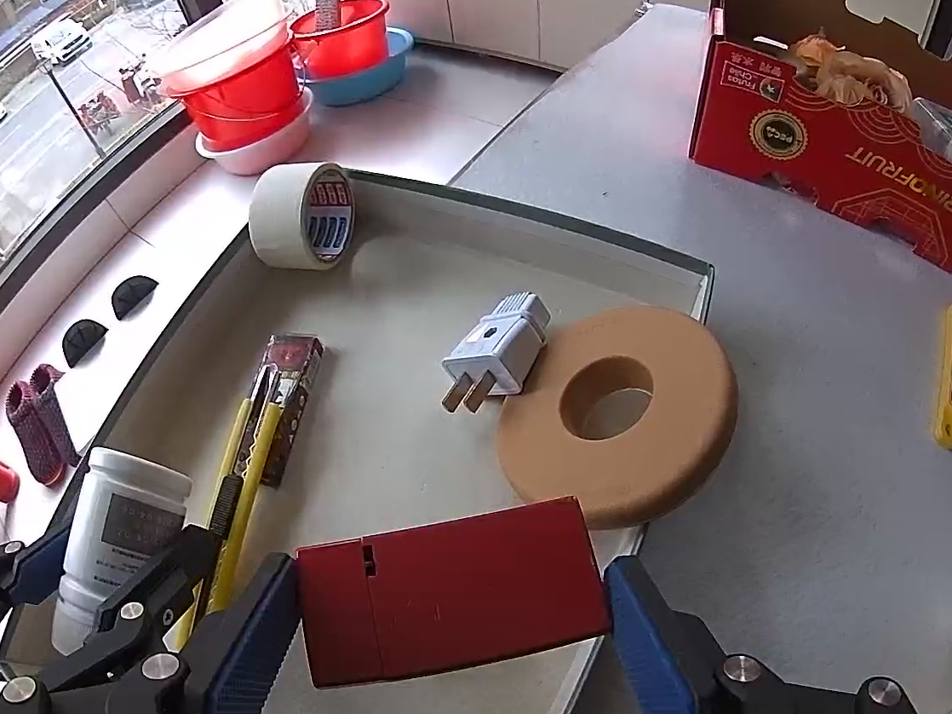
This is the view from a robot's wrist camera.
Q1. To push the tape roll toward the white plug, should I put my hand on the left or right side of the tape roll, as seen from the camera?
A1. left

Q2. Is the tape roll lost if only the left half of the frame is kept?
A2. no

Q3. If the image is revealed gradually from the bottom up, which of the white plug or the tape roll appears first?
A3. the white plug

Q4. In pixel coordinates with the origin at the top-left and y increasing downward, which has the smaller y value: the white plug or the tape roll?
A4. the tape roll

